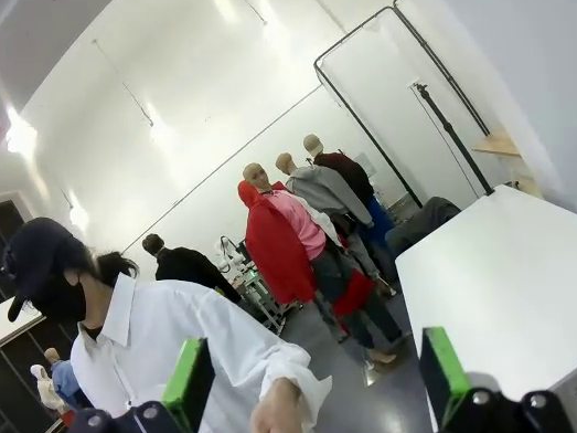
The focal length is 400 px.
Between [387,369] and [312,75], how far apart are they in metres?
4.094

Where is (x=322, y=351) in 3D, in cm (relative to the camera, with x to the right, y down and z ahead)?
(28.8, 115.2, 324.9)

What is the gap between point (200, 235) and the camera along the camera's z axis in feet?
18.543

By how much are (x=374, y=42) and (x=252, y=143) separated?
2.500 meters

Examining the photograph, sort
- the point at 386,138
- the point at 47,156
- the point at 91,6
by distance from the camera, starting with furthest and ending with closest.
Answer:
the point at 47,156 → the point at 386,138 → the point at 91,6

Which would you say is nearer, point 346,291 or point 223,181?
point 346,291

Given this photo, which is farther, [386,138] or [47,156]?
[47,156]

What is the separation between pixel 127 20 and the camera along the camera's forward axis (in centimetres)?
518.5

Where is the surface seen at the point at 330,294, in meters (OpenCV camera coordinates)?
(0.265, 0.493, 2.480)

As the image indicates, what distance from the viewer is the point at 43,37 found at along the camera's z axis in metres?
1.578

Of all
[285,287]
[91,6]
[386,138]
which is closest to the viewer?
[91,6]

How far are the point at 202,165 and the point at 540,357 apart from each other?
529.1 centimetres

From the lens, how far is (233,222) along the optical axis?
558.2cm

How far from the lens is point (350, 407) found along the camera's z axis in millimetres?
2268

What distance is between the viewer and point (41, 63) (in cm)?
169.0

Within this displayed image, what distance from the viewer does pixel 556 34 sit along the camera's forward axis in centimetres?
105.4

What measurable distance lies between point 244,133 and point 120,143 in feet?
6.279

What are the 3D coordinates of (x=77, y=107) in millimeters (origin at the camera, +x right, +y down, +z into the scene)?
(-3312, -1714, 5496)

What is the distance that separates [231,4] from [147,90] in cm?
172.2

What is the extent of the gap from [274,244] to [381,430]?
1.248m

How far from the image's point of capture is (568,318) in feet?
2.092

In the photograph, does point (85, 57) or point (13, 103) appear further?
point (85, 57)

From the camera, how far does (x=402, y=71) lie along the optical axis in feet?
11.129
